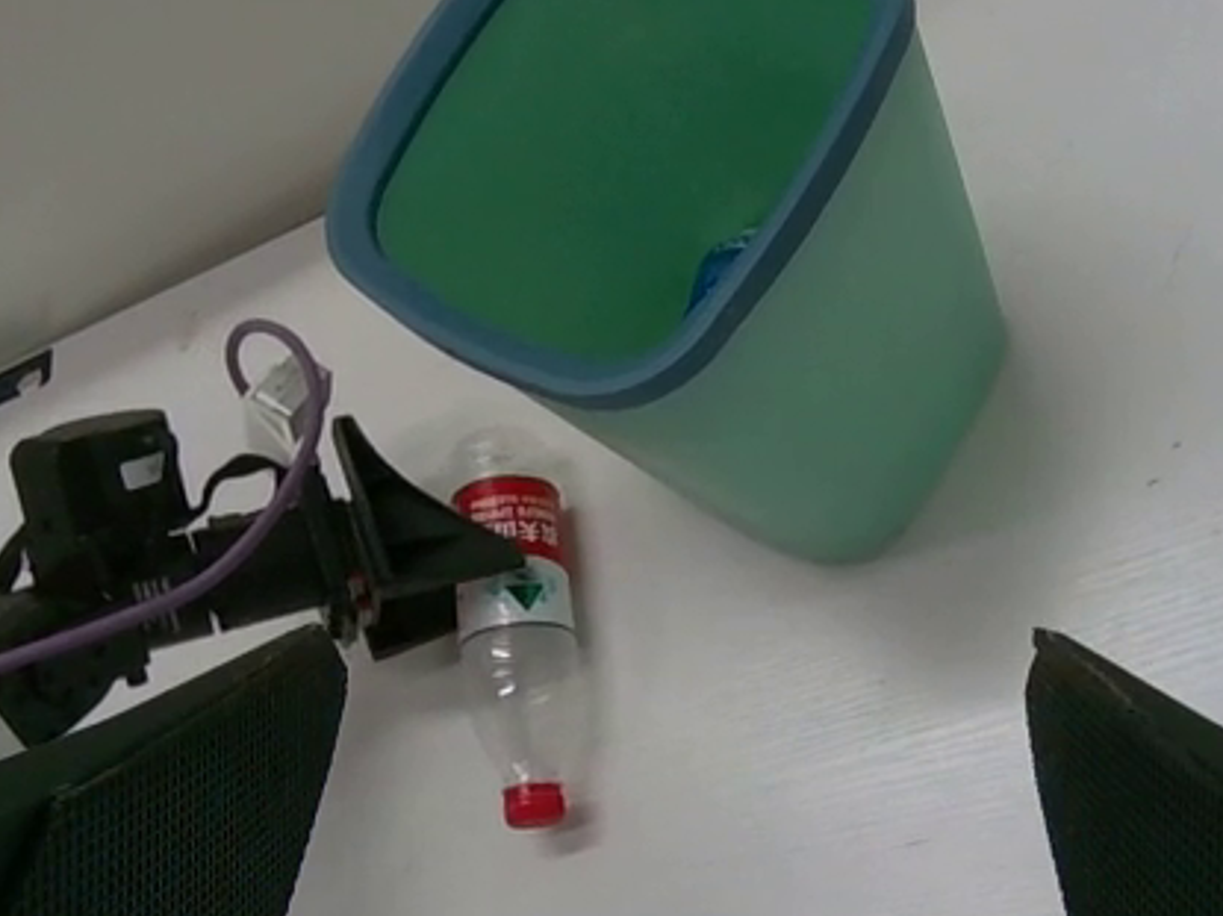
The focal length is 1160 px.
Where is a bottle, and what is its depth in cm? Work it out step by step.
Location: (523, 652)
Endpoints: (462, 635), (576, 622)
Apparent span = √((576 - 462)² + (635 - 622)²) = 115 px
True span ≈ 6.2 cm
Distance = focal length × true span / apparent span = 1160 × 6.2 / 115 = 62.5 cm
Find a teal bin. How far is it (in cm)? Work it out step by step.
Location: (652, 181)
Endpoints: (439, 3), (1003, 346)
Apparent span = √((1003 - 439)² + (346 - 3)²) = 660 px
True span ≈ 31.0 cm
Distance = focal length × true span / apparent span = 1160 × 31.0 / 660 = 54.5 cm
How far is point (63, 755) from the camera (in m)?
0.101
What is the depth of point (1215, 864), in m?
0.091
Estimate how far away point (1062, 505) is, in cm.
57.8
